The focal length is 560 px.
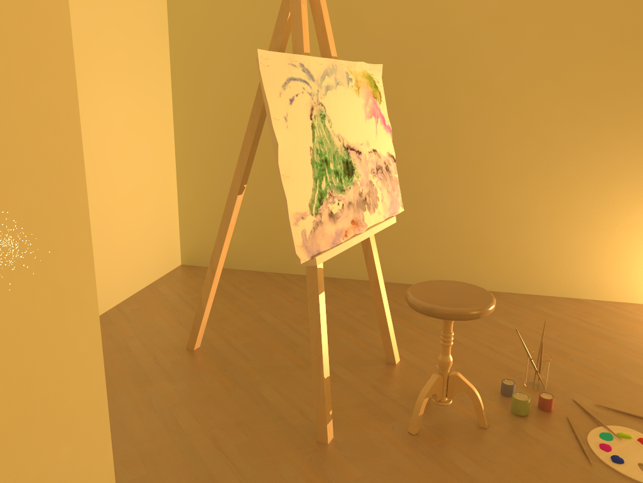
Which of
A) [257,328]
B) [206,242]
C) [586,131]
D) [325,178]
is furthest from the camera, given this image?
[206,242]

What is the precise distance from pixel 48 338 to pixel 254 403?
1.67 m

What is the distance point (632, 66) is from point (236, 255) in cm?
289

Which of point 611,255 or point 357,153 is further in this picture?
point 611,255

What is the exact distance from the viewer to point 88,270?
36.6 inches

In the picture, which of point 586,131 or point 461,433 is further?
point 586,131

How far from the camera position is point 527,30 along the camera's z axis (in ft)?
11.1

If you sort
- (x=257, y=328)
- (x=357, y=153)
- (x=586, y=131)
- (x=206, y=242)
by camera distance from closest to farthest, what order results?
1. (x=357, y=153)
2. (x=257, y=328)
3. (x=586, y=131)
4. (x=206, y=242)

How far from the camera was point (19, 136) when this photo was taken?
29.9 inches

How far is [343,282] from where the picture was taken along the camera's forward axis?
157 inches

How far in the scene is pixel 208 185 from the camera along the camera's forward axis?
162 inches

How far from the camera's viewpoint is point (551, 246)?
368 centimetres

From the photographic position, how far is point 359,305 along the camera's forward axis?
3.54 m

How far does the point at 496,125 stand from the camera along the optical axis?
3.56 meters

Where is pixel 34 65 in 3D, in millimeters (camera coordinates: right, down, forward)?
(-400, -245, 776)

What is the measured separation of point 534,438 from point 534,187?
1880 millimetres

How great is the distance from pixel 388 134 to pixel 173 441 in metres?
1.66

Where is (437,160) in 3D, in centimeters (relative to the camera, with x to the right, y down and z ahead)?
(77, -54, 370)

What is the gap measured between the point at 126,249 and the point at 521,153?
2.61 m

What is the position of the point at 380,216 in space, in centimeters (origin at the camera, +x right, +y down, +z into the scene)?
(27, -11, 253)

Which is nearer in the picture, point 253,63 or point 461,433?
point 461,433

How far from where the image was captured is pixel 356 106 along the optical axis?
242cm

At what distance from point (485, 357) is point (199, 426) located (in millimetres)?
1484
